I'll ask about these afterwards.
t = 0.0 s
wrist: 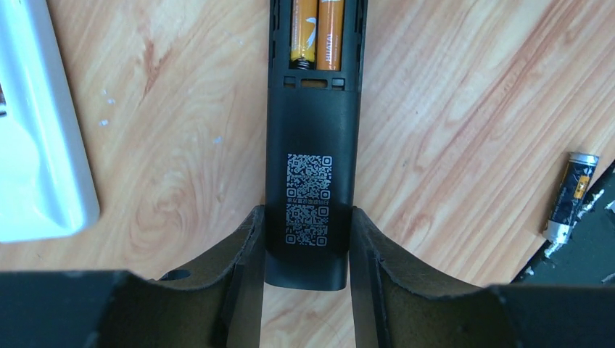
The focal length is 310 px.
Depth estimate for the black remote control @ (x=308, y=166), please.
The depth is 13.3 centimetres.
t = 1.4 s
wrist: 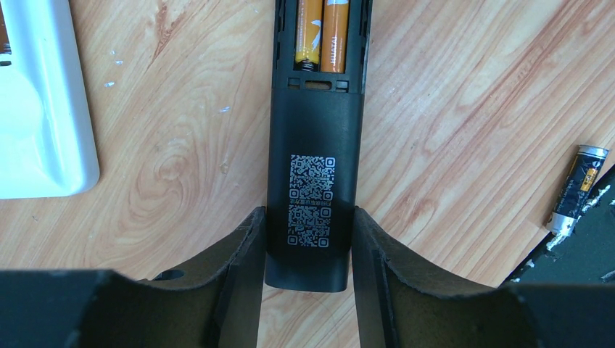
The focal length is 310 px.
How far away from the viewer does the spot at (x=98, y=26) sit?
I'd estimate 13.9 centimetres.
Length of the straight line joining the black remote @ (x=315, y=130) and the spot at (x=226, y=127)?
roughly 4.4 centimetres
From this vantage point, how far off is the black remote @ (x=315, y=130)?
Approximately 13.0 centimetres.
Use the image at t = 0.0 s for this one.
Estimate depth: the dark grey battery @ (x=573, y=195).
Its depth is about 14.0 centimetres.
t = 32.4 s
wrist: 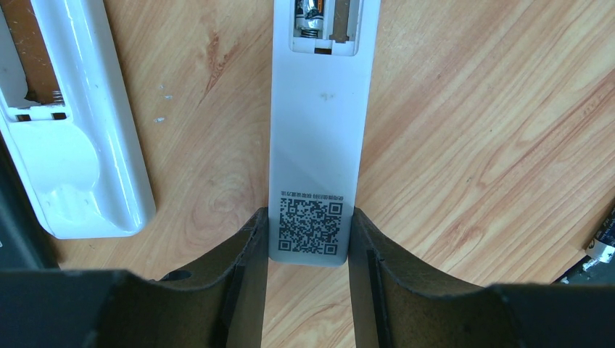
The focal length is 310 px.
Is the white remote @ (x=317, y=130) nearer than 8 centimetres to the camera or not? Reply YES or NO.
NO
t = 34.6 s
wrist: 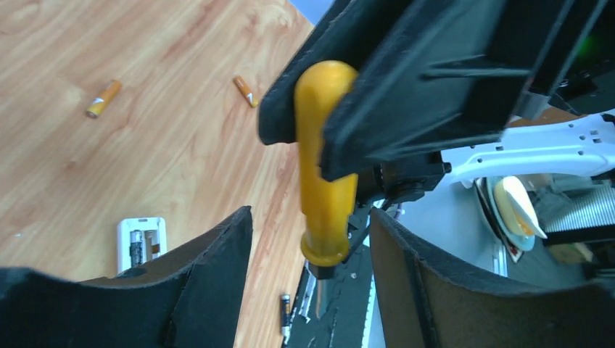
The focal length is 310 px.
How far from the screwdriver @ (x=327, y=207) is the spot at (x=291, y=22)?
Straight line: 49.2 centimetres.
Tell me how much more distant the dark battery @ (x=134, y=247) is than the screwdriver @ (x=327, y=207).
About 16.1 centimetres further away.
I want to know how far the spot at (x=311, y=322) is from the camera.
Approximately 37.1 centimetres.
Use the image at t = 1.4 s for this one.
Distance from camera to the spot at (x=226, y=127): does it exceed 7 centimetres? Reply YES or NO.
YES
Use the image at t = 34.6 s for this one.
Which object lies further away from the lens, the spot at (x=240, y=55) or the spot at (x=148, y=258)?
Farther: the spot at (x=240, y=55)
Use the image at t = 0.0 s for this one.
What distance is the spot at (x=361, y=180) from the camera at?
14.9 centimetres or so.
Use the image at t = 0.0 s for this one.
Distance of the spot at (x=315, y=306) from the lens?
Approximately 16.2 centimetres.
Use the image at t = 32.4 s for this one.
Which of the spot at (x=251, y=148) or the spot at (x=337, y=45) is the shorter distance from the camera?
The spot at (x=337, y=45) is closer.
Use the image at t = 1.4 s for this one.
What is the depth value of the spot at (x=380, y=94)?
14.1 centimetres or so.
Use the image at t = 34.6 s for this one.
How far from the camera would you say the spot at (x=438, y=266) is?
8.3 centimetres.
